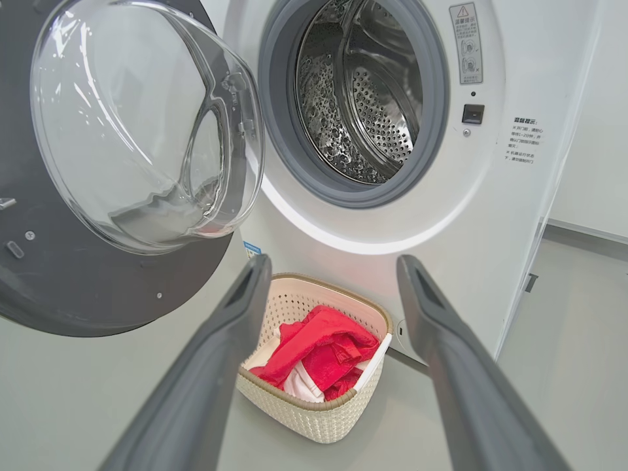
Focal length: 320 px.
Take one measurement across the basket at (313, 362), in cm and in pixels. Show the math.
Actual size ~ 23.2 cm
Edge pixels: (289, 428), (340, 288)
Size in pixels = sqrt((340 - 289)**2 + (428 - 288)**2) = 149 px
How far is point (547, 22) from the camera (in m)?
0.263
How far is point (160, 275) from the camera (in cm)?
35.7
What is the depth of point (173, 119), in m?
0.310
